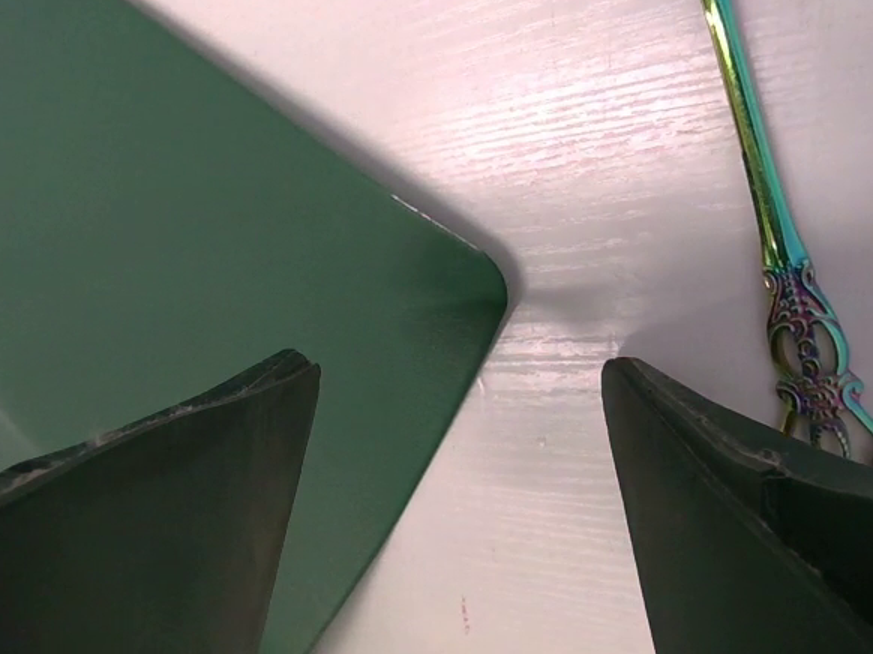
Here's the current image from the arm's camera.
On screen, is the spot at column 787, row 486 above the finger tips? No.
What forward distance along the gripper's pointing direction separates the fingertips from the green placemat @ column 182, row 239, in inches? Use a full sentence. The green placemat @ column 182, row 239 lies ahead of the gripper tips, along the gripper axis, by 3.3 in.
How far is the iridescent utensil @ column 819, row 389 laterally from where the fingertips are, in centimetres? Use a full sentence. The left-right offset of the iridescent utensil @ column 819, row 389 with respect to the end effector is 8.3 cm right.
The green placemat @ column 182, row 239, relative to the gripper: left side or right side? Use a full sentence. Compared with the jaws, the green placemat @ column 182, row 239 is off to the left.
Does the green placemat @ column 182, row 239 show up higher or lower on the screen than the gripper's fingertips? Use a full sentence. In the photo, the green placemat @ column 182, row 239 appears higher than the gripper's fingertips.
